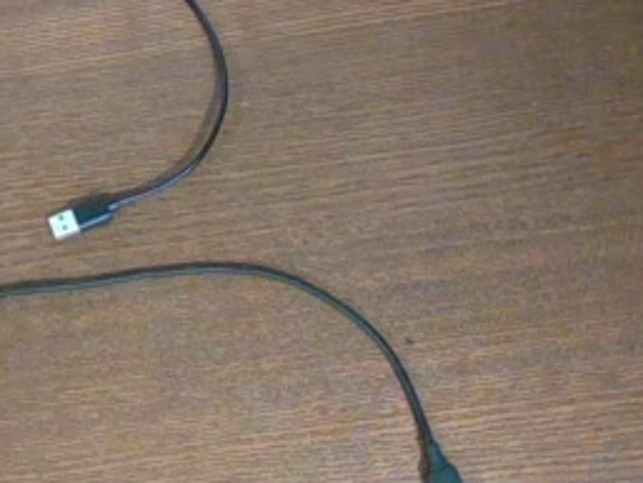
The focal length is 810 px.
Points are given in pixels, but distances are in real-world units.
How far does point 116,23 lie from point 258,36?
0.08 metres

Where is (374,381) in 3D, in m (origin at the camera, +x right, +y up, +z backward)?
(0.023, -0.065, -0.384)

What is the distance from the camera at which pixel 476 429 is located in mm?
383

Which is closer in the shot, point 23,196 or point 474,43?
point 23,196

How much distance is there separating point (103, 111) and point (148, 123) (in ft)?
0.08

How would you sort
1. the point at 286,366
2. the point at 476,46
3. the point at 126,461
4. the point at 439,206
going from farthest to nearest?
the point at 476,46
the point at 439,206
the point at 286,366
the point at 126,461

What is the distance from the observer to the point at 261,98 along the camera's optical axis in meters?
0.42

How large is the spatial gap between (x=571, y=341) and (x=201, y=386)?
0.571ft

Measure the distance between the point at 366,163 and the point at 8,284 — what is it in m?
0.19

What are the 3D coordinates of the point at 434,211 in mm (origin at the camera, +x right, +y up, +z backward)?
(53, 14, -415)

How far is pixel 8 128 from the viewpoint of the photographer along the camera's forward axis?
0.40m

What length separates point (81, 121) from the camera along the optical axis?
0.41 meters

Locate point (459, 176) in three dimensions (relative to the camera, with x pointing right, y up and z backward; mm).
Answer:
(65, 32, -423)

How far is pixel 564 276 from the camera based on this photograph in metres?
0.41

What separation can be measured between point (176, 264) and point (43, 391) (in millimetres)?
87

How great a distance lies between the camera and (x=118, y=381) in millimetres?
367

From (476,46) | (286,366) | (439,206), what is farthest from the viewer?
(476,46)

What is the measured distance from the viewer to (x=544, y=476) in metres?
0.38

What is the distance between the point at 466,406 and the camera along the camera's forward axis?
15.19 inches

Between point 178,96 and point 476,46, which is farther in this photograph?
point 476,46

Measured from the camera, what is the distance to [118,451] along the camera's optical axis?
35.7 cm

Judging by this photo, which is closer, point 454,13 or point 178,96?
point 178,96

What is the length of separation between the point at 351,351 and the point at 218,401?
2.61 inches
